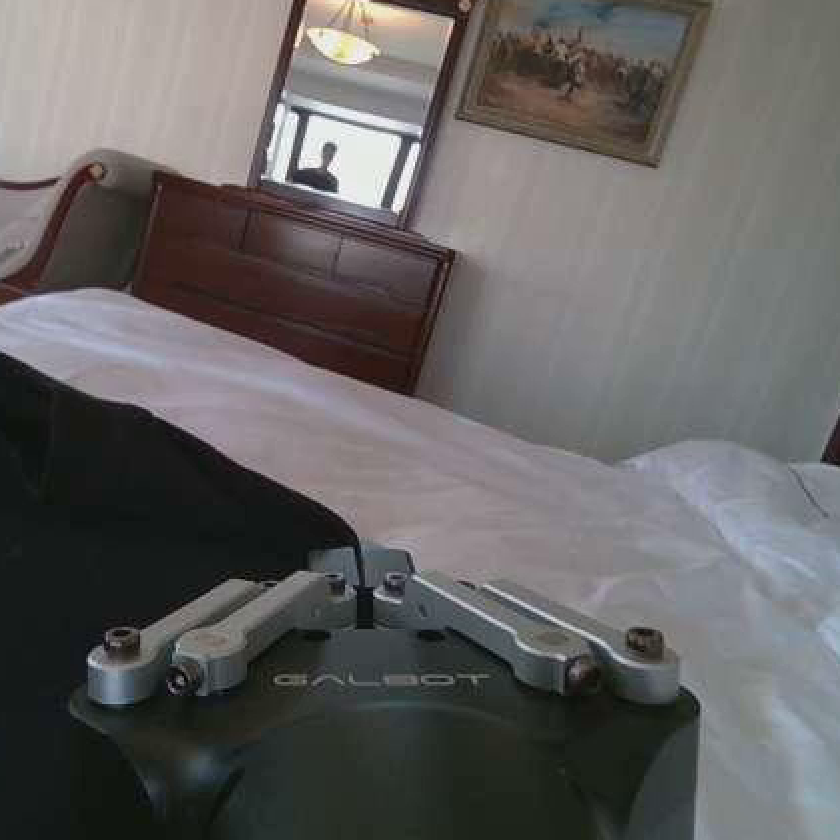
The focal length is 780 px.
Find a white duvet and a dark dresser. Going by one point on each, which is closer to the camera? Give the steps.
White duvet: pixel (717, 545), depth ~ 89.9 cm
Dark dresser: pixel (332, 288), depth ~ 282.5 cm
Compare the depths: 89.9 < 282.5
Closer to the camera: white duvet
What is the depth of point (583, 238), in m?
3.064
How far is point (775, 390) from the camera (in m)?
2.982
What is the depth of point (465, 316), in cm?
320.9
